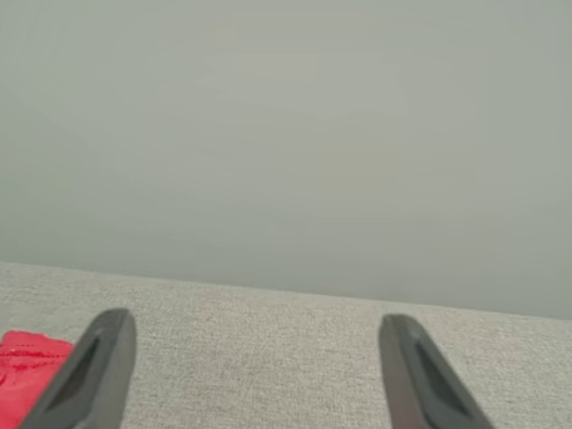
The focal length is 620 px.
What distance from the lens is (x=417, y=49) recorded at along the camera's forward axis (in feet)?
1.687

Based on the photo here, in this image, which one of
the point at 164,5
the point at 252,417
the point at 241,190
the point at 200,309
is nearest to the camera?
the point at 252,417

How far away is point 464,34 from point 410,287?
0.233m

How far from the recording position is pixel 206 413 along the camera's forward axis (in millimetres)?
279

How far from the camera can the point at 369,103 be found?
0.536m

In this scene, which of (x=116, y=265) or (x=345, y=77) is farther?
(x=116, y=265)

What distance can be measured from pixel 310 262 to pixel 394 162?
125 millimetres

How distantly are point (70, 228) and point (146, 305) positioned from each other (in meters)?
0.275

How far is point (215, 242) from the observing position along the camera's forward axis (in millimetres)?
601

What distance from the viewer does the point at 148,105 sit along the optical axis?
551 mm

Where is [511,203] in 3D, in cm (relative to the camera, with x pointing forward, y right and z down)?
(56.3, 19.7, -0.8)

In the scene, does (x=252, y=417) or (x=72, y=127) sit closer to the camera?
(x=252, y=417)

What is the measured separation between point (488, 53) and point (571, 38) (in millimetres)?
61

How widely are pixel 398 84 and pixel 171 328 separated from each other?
0.960ft

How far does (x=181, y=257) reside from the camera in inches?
24.04

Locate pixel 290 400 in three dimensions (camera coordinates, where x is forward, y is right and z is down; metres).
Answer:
(0.297, 0.002, 0.092)

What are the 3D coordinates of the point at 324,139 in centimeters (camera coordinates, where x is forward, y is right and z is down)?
(55.2, 3.2, -6.4)

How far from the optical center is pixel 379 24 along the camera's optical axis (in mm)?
508

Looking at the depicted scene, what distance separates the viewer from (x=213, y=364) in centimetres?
31.8

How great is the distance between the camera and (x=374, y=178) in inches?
22.12

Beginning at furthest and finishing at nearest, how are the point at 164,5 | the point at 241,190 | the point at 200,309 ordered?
the point at 241,190
the point at 164,5
the point at 200,309

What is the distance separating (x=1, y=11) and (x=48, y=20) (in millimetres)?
42

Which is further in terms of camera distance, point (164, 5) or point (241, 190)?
point (241, 190)
